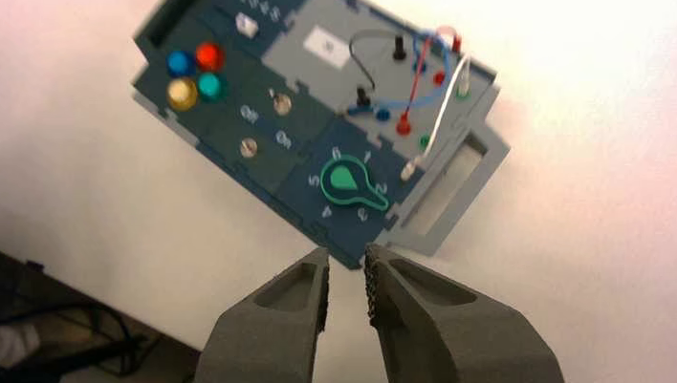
(1) Find the distance between the spot at (642, 263) and the camera. Round it. Answer in a sentence.
Solution: In camera coordinates, the spot at (642, 263) has a depth of 39 centimetres.
(2) Camera-to-spot at (475, 245) range? Round it. Answer in a sentence.
Solution: The scene depth at the spot at (475, 245) is 42 centimetres.
(3) Which one is closer up, the spot at (506, 336) or the spot at (368, 113)? Answer in a sentence.
Solution: For the spot at (506, 336) versus the spot at (368, 113), closer to the camera is the spot at (506, 336).
